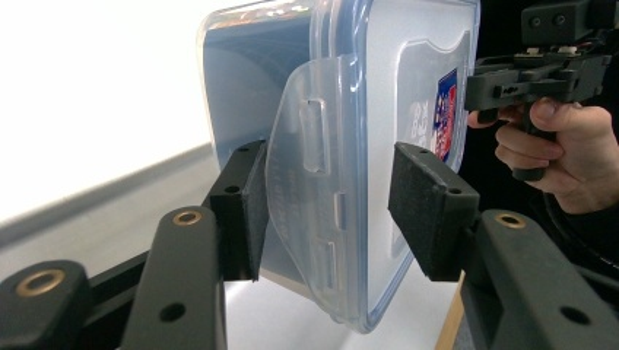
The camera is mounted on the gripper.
Query: How much distance separates the camera from pixel <75, 193> in cm? Reply in plain English.
Result: Roughly 30.2 centimeters.
Query: Work out which of pixel <429, 317> and pixel <154, 333> is closer to the camera. Reply in plain English.
Result: It's pixel <154, 333>.
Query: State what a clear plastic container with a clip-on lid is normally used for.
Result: It is normally used for storing food or other small items.
Query: Check whether the distance from the camera to the box located at <343, 110> exceeds 4.4 centimeters.
Result: Yes.
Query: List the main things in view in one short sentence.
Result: In view are a clear plastic container with a lid, black gripper jaws, and a person's hand holding a black device.
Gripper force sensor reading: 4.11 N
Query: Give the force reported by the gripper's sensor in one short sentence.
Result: The gripper's force sensor reads 4.11 N.
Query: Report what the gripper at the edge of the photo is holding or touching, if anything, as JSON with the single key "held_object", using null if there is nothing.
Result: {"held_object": "clear plastic container"}
